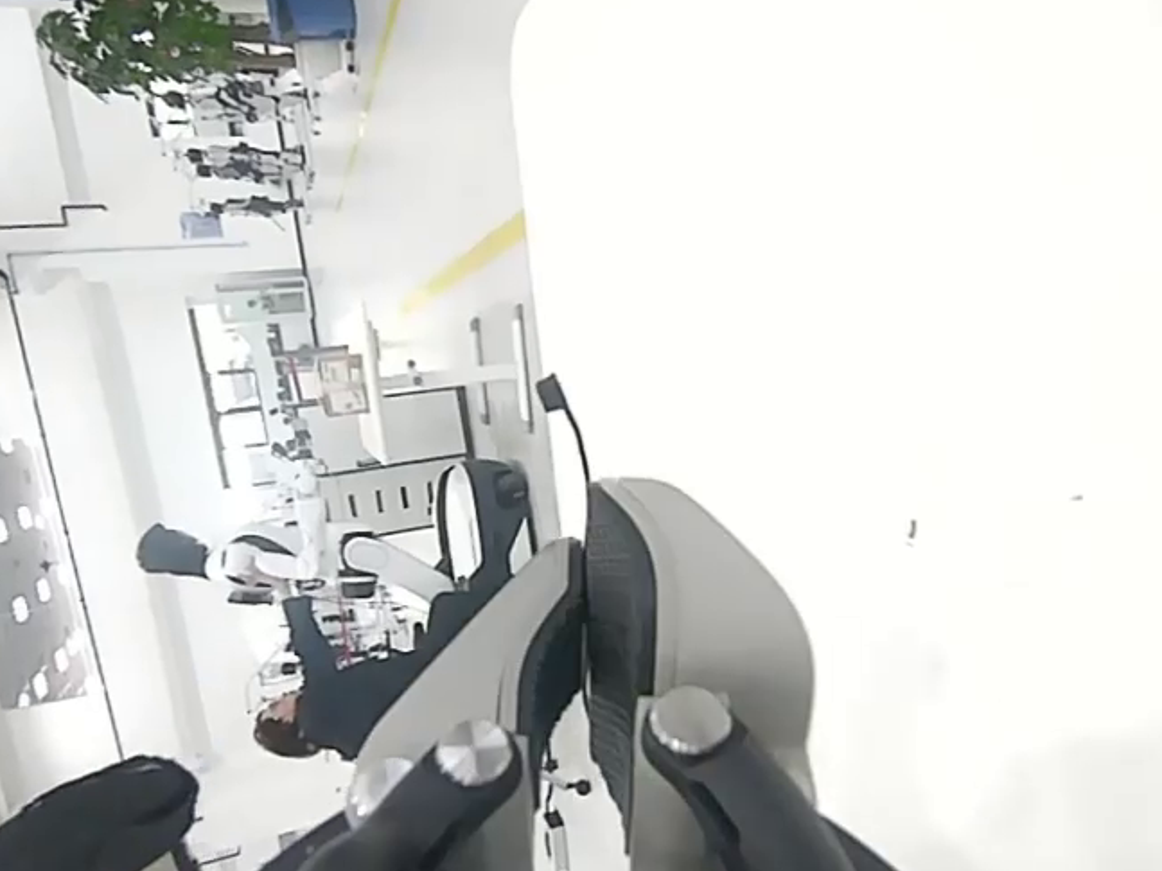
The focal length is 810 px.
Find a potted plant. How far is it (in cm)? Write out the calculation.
Pixel: (112, 43)
Opposite edges: (47, 52), (233, 26)
Size in the image = √((233 - 47)² + (52 - 26)²) = 188 px
True size ≈ 108.3 cm
Depth = focal length · true size / size in the image = 810 · 108.3 / 188 = 466.6 cm
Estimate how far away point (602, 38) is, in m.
0.510
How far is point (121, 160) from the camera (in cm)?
591.8
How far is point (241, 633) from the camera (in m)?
6.102
